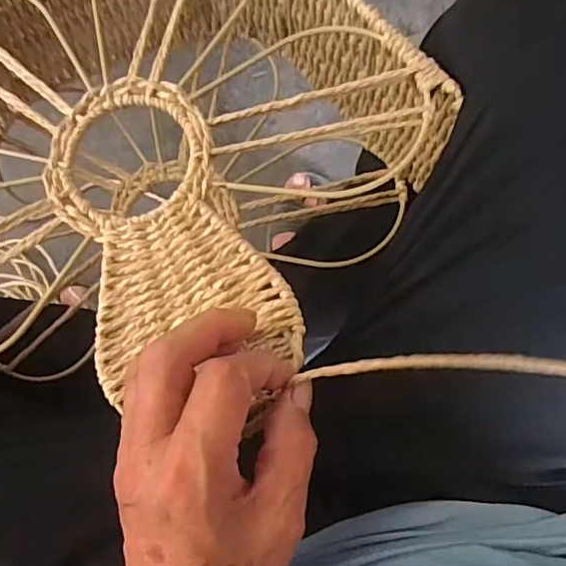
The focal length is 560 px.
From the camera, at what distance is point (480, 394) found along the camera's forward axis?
1.173ft

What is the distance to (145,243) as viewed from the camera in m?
0.324

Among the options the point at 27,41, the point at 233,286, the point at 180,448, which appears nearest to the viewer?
the point at 180,448

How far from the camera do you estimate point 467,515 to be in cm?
33.2

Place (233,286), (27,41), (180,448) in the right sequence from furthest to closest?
(27,41), (233,286), (180,448)

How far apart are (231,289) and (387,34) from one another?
178 mm

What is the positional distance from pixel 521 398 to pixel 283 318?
0.165m

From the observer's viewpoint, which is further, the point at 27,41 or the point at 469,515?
the point at 27,41

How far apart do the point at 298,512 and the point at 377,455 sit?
12.4cm

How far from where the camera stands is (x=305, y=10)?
0.411 m

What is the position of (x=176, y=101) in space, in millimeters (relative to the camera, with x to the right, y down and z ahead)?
(-66, -108, 350)

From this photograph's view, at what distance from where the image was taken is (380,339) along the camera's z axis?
0.343m

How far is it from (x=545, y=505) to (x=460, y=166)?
20.8 centimetres

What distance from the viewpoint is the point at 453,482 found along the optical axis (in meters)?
0.350

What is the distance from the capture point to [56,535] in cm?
30.5

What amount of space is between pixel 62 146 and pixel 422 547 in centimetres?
31.8

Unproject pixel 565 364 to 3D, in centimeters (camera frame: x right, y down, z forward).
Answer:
(13.7, 4.1, 27.9)

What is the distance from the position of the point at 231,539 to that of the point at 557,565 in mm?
192

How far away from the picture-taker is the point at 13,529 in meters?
0.305

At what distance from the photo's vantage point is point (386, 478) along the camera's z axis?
0.352 m

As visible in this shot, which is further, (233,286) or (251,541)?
(233,286)

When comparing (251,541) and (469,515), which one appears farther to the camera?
(469,515)

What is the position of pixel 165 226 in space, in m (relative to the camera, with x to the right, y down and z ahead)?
(-0.069, -0.031, 0.326)
